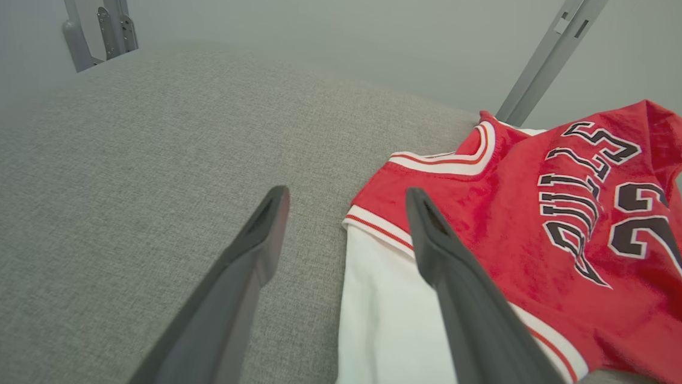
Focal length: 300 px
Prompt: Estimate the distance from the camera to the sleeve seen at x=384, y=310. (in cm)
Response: Around 15.5 cm.

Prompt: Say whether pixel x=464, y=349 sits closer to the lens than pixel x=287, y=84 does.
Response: Yes.

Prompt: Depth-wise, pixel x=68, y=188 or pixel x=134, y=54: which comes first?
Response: Pixel x=68, y=188.

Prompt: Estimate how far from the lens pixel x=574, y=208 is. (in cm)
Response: Around 23.1 cm.

